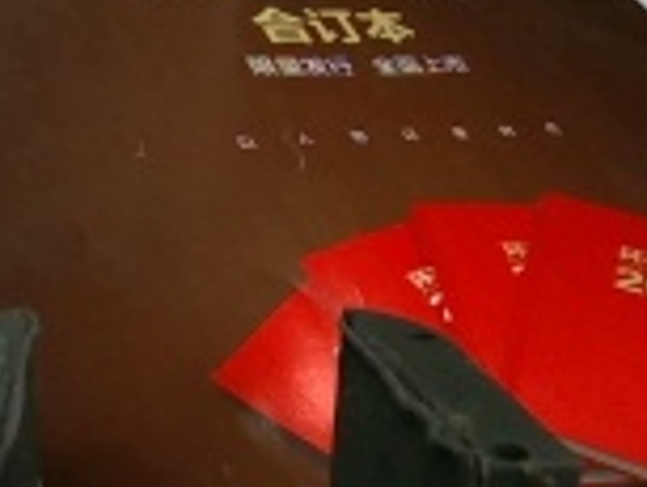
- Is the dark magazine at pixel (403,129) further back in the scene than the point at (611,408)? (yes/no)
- yes
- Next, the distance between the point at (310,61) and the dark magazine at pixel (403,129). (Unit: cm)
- Best guess: 2.6 cm.
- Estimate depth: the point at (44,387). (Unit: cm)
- Looks like 12.9 cm.
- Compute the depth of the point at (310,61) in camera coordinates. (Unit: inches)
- Maybe 8.3 in.
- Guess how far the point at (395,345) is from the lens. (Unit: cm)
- Roughly 9.5 cm from the viewpoint.
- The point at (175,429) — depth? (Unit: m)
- Somewhere near 0.133 m.
